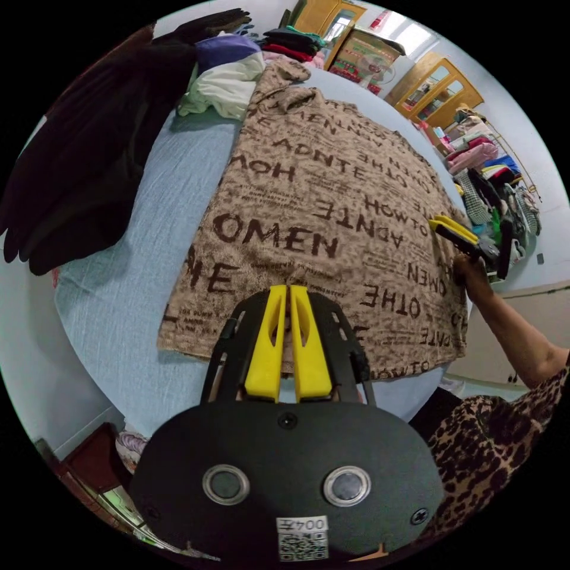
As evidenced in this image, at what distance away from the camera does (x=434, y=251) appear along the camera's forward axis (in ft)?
0.943

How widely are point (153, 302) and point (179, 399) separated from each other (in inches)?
4.84

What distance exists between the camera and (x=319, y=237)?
21.1 cm

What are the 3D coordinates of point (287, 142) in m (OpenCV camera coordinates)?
(0.001, -0.247, 0.217)

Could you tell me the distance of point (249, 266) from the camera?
0.184 m

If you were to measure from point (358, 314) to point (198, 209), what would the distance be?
25.1 cm

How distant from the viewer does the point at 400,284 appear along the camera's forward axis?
0.793 ft

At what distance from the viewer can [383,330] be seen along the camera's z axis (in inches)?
8.79

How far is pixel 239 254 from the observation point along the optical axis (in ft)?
0.596

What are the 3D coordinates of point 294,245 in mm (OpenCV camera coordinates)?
(9, -56, 201)

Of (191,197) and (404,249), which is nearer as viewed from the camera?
(191,197)

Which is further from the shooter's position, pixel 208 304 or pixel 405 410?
pixel 405 410

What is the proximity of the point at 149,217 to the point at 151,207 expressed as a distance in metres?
0.016

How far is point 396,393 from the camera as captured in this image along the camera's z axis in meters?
0.235

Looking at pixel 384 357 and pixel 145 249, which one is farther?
pixel 384 357

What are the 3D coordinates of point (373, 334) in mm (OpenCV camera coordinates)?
(124, 62, 218)

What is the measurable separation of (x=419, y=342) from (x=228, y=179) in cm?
40.4

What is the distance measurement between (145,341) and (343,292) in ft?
0.845

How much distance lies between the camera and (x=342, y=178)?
235mm

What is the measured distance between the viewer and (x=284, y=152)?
0.213 m

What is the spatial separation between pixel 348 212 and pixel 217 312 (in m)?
0.226
